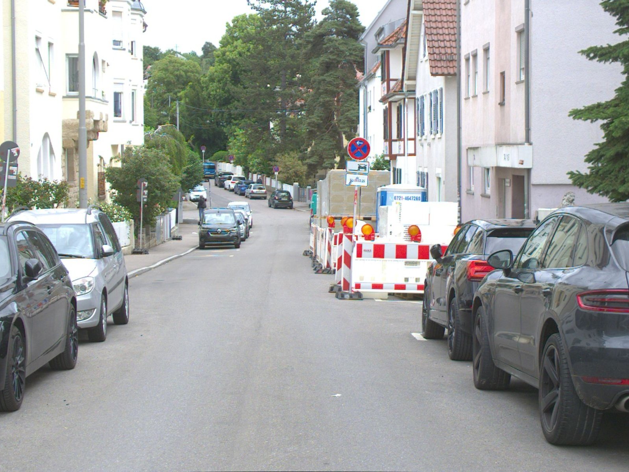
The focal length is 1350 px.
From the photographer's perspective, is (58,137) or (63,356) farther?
(58,137)

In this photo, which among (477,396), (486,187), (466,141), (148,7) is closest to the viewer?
(477,396)

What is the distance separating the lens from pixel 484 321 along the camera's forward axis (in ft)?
39.3

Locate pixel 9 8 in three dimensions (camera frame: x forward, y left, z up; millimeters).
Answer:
(36910, 8382, 6230)

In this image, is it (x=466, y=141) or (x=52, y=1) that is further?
(x=466, y=141)

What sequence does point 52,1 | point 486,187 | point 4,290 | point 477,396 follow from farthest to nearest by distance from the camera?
1. point 52,1
2. point 486,187
3. point 477,396
4. point 4,290

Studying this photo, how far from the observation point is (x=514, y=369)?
1060 centimetres

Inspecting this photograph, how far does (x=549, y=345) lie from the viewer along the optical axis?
955cm

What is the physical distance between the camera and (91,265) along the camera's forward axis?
15960 millimetres

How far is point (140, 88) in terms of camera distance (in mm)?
61404

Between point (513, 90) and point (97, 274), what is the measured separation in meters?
21.0

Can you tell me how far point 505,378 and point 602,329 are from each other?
3.11 metres

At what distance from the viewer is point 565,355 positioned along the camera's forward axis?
29.0 ft

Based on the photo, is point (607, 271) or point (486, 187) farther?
point (486, 187)

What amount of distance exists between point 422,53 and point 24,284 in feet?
149

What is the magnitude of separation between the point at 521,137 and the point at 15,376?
982 inches

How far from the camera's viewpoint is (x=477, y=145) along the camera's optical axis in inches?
1643

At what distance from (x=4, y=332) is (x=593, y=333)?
4.23 metres

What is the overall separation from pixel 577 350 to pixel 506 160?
25.2 metres

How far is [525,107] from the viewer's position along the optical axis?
33077 millimetres

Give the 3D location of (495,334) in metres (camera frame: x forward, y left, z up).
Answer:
(11.51, -1.55, -0.84)

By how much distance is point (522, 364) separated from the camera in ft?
34.3

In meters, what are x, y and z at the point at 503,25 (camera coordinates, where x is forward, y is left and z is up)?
(36.03, -5.03, 5.57)
